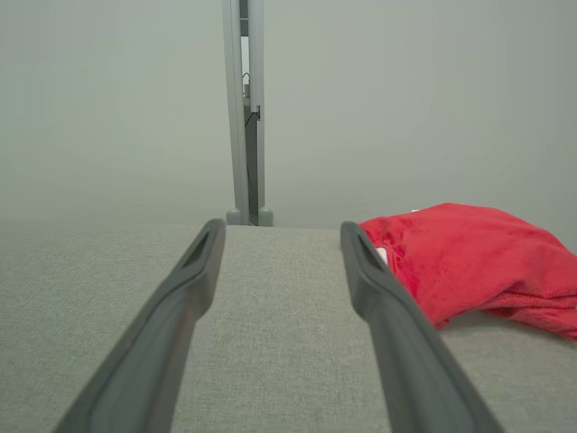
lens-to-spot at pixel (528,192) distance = 736 mm
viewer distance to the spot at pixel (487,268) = 261 mm
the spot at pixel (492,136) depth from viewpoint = 684 mm
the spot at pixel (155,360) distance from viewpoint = 59 mm
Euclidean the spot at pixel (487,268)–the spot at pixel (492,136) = 571 mm
